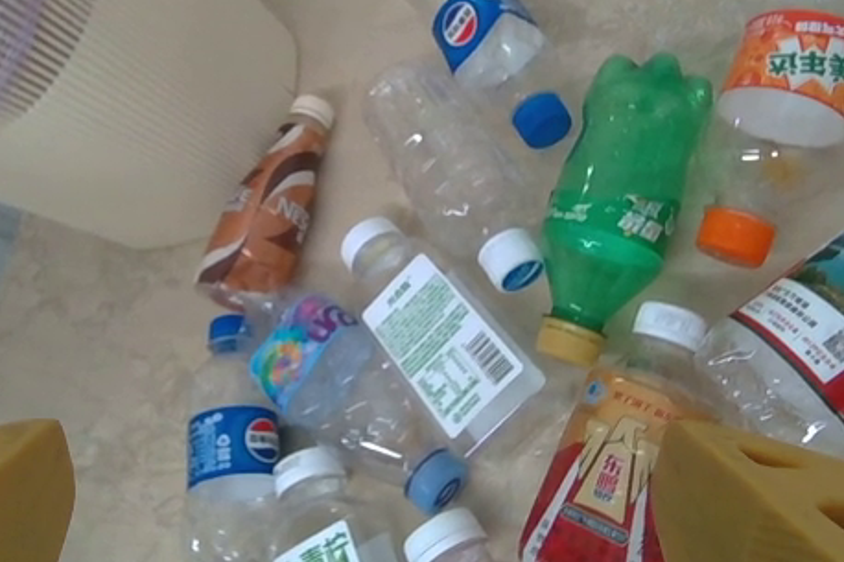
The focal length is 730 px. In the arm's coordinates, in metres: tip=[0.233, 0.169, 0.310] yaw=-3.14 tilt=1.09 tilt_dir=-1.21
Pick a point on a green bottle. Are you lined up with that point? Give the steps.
Green bottle: pixel (645, 113)
Spot straight below the gripper: (753, 556)
Offset right in the image ≈ 0.005 m (as if seen from straight overhead; perspective puts the point's pixel left of the landing spot)
Offset up in the image ≈ 0.196 m
Image right, in the arm's axes = (cos(yaw), sin(yaw)) = (cos(-3.14), sin(-3.14)) = (-1.000, -0.002)
Image up, in the arm's axes = (-sin(yaw), cos(yaw)) = (0.002, -1.000)
Move = offset right × image right + offset up × image up = 0.005 × (-1.000, -0.002) + 0.196 × (0.002, -1.000) = (-0.005, -0.196) m
Goal = tip + move = (0.233, 0.169) + (-0.005, -0.196) = (0.228, -0.027) m
Length of the move = √((-0.005)² + (-0.196)²) = 0.196 m
Lined up (within 0.02 m)? 0.196 ≥ 0.02, so no
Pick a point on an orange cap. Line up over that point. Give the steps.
Orange cap: pixel (732, 234)
Spot straight below the gripper: (753, 556)
Offset right in the image ≈ 0.028 m (as if seen from straight overhead; perspective puts the point's pixel left of the landing spot)
Offset up in the image ≈ 0.126 m
Image right, in the arm's axes = (cos(yaw), sin(yaw)) = (cos(-3.14), sin(-3.14)) = (-1.000, -0.002)
Image up, in the arm's axes = (-sin(yaw), cos(yaw)) = (0.002, -1.000)
Move = offset right × image right + offset up × image up = 0.028 × (-1.000, -0.002) + 0.126 × (0.002, -1.000) = (-0.028, -0.126) m
Goal = tip + move = (0.233, 0.169) + (-0.028, -0.126) = (0.205, 0.043) m
Length of the move = √((-0.028)² + (-0.126)²) = 0.129 m
Lined up to begin with (within 0.02 m)? 0.129 ≥ 0.02, so no
